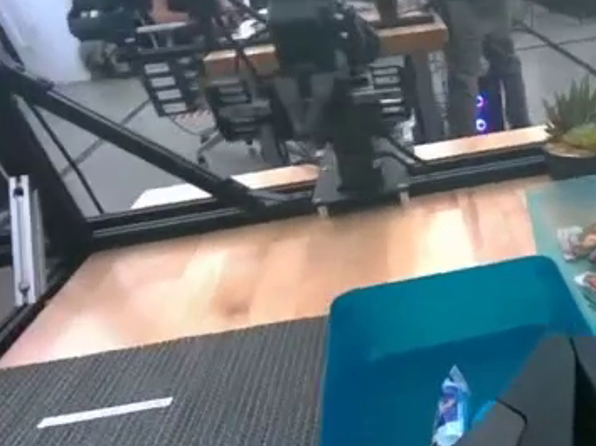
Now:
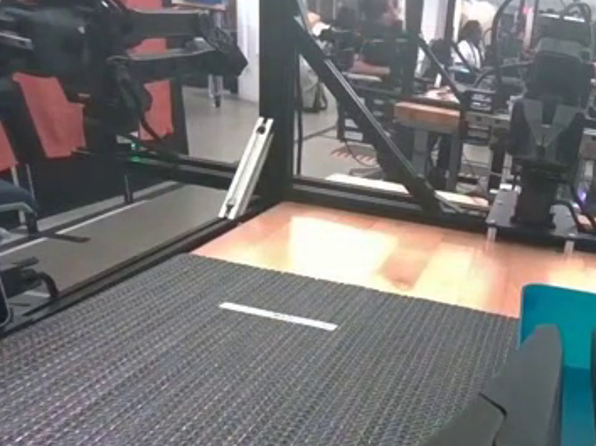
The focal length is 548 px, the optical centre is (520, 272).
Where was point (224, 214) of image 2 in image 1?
[22, 300]
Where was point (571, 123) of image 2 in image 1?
[333, 90]
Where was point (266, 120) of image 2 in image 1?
[20, 178]
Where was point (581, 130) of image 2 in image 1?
[348, 93]
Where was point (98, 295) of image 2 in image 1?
out of view
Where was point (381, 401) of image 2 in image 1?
out of view
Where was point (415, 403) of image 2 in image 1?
out of view
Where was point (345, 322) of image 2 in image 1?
[181, 388]
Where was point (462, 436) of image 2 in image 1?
on the gripper
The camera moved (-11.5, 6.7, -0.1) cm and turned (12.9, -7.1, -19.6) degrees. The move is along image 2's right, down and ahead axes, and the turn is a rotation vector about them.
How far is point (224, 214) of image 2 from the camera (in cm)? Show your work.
Match in image 1: (22, 300)
Lens distortion: too large to triangulate
Depth by eye ≈ 65.5 cm
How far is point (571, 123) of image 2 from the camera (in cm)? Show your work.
Match in image 1: (333, 90)
Lens distortion: small
With the camera's turn undone = (333, 90) rotated by (-12.9, 7.1, 19.6) degrees = (458, 184)
Shift in x = 458 - 571 = -113 px
Pixels from centre = 458 - 520 = -62 px
Depth = (focal length × move right - pixels from centre × move ahead) / shift = (548 × (-11.5) - (-62) × (-0.1)) / (-113) = (-6302 - 6.2) / (-113) = -6308.2 / (-113) = 55.8 cm
